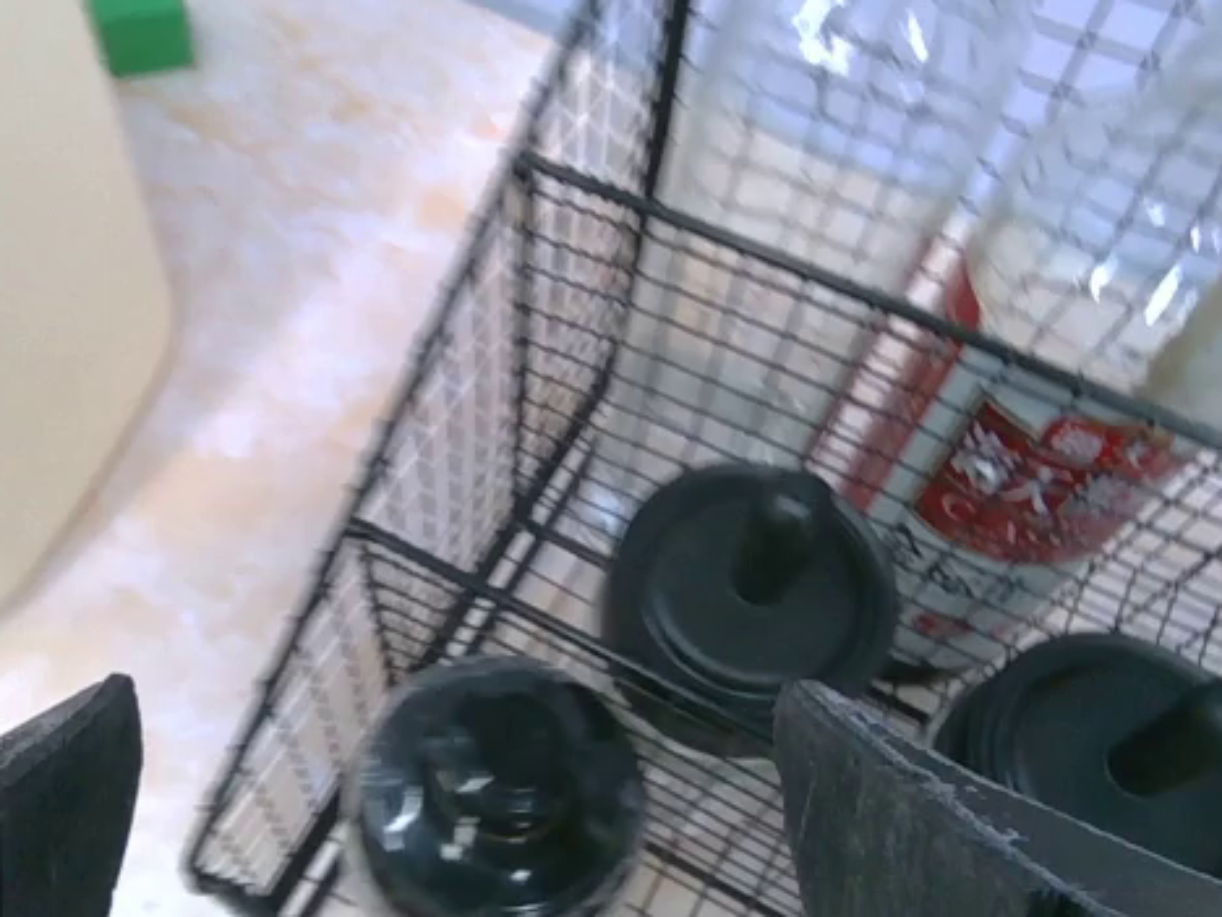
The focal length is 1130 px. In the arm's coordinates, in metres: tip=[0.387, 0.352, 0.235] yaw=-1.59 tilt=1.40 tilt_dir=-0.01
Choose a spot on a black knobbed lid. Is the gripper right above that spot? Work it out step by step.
Black knobbed lid: pixel (1126, 738)
Going straight down, the gripper lands at: (468, 841)
Error right in the image: about 0.124 m
Error up in the image: about 0.018 m
Image right, in the arm's axes = (cos(yaw), sin(yaw)) = (cos(-1.59), sin(-1.59)) = (-0.019, -1.000)
Image up, in the arm's axes = (-sin(yaw), cos(yaw)) = (1.000, -0.019)
Move = error right * image right + error up * image up = 0.124 * (-0.019, -1.000) + 0.018 * (1.000, -0.019) = (0.016, -0.124) m
Goal = tip + move = (0.387, 0.352) + (0.016, -0.124) = (0.403, 0.228) m
Length of the move = sqrt(0.016^2 + (-0.124)^2) = 0.125 m
Lined up (within 0.02 m)? 0.125 >= 0.02, so no
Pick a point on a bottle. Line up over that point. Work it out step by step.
Bottle: pixel (1158, 267)
Going straight down, the gripper lands at: (468, 841)
Error right in the image: about 0.117 m
Error up in the image: about 0.080 m
Image right, in the arm's axes = (cos(yaw), sin(yaw)) = (cos(-1.59), sin(-1.59)) = (-0.019, -1.000)
Image up, in the arm's axes = (-sin(yaw), cos(yaw)) = (1.000, -0.019)
Move = error right * image right + error up * image up = 0.117 * (-0.019, -1.000) + 0.080 * (1.000, -0.019) = (0.078, -0.119) m
Goal = tip + move = (0.387, 0.352) + (0.078, -0.119) = (0.465, 0.233) m
Length of the move = sqrt(0.078^2 + (-0.119)^2) = 0.142 m
Lined up before the move (within 0.02 m)? 0.142 >= 0.02, so no
